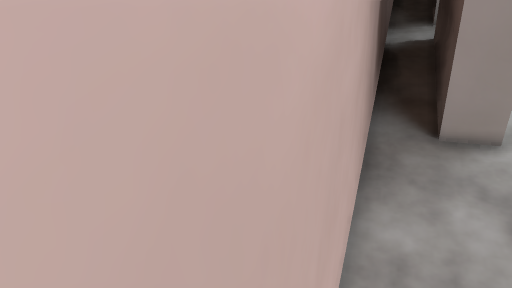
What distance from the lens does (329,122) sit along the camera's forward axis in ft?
1.201

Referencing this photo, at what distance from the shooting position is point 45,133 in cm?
6.9

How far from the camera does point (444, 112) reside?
0.840 m

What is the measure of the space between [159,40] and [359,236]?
2.139ft

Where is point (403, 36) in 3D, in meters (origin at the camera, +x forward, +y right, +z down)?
(1.370, 0.501, -0.365)

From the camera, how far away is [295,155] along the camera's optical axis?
0.249m

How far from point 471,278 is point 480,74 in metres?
0.390

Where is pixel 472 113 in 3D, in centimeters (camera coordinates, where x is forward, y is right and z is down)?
(82.2, 44.1, -6.2)

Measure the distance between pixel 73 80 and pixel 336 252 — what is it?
506mm

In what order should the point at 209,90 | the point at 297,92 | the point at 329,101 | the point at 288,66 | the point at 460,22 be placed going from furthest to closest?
1. the point at 460,22
2. the point at 329,101
3. the point at 297,92
4. the point at 288,66
5. the point at 209,90

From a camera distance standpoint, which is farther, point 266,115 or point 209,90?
point 266,115

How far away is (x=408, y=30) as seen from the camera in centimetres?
140.8

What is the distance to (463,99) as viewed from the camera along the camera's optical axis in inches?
31.95

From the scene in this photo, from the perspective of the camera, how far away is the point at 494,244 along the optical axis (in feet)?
2.124

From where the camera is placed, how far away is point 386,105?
1024 mm

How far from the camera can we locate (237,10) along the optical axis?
142 mm

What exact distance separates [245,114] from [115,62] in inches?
3.14

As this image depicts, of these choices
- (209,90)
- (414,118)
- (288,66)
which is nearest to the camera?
(209,90)

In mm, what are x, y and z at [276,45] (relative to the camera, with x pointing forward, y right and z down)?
(189, 10, -46)

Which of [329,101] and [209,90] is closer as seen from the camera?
[209,90]

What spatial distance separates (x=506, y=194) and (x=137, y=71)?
0.809 m

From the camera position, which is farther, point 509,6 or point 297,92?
point 509,6

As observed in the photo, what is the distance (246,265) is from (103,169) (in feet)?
0.364
